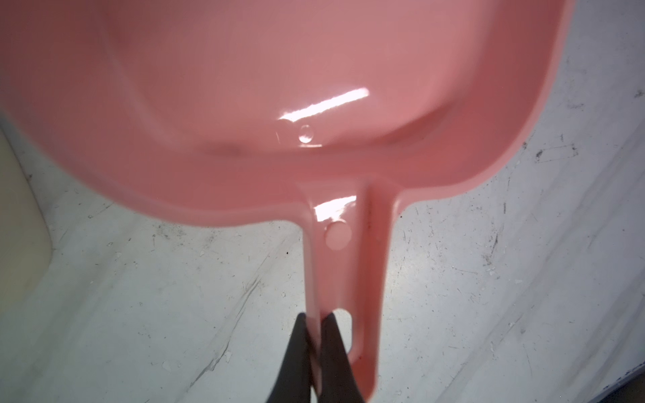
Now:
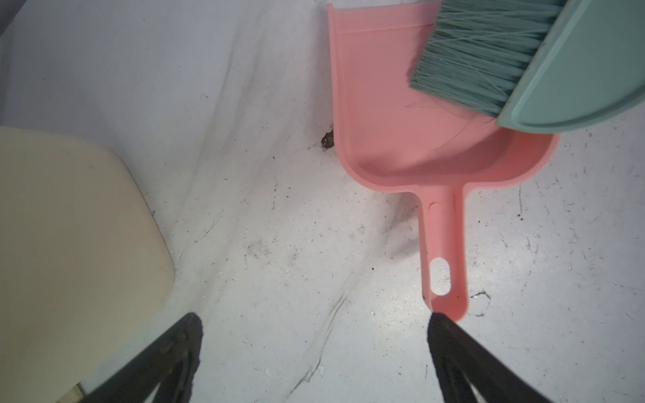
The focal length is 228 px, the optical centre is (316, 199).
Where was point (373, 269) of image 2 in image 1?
[287, 253]
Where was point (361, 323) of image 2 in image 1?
[273, 305]
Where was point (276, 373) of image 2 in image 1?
[177, 366]
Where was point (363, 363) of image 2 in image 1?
[270, 344]
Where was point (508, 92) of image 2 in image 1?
moved
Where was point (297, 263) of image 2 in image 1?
[213, 246]
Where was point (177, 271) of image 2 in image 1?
[56, 252]
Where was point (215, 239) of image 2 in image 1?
[117, 216]
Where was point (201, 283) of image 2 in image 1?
[90, 266]
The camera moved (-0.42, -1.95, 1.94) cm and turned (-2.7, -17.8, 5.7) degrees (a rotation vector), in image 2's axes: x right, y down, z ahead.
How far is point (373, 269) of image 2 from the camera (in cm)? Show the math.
In image 1: (287, 253)
Lens distortion: small
With the camera's turn undone = (287, 253) rotated by (2.7, 17.8, -5.7) degrees = (363, 241)
Parallax in y = 241 - 269 = -28 px
Pixels from centre = 241 - 199 = 42 px
Depth = (focal length × move down - pixels from centre × move ahead) / parallax = (228 × (-1.95) - 42 × 1.94) / (-28) = (-444.6 - 81.48) / (-28) = -526.08 / (-28) = 18.8 cm
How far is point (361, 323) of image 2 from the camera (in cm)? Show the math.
In image 1: (273, 305)
Lens distortion: small, but non-square pixels can throw off triangulation
Estimated depth ≈ 20.6 cm
